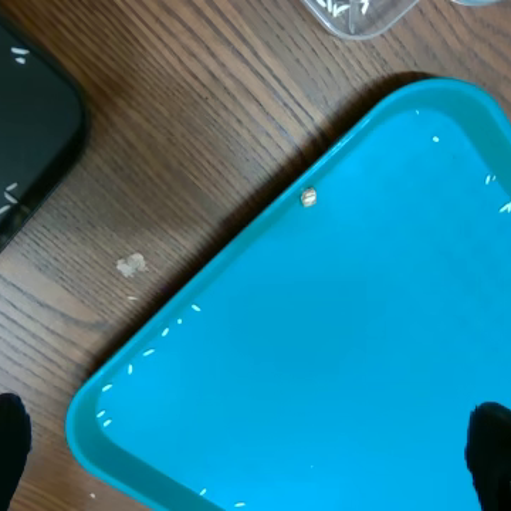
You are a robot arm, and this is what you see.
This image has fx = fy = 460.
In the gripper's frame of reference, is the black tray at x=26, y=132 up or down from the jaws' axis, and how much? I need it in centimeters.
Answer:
It's 3.1 centimeters up.
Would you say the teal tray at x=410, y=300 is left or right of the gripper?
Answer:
Easy: right.
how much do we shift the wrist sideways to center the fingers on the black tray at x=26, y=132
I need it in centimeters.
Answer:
About 10.2 centimeters to the left.
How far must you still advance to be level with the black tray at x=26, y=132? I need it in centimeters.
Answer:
Close to 14.4 centimeters.
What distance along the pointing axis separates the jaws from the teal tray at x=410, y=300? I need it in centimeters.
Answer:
17.0 centimeters or so.
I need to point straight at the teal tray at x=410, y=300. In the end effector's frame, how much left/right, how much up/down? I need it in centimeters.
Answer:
The gripper should go 9.8 centimeters to the right and 7.5 centimeters down.
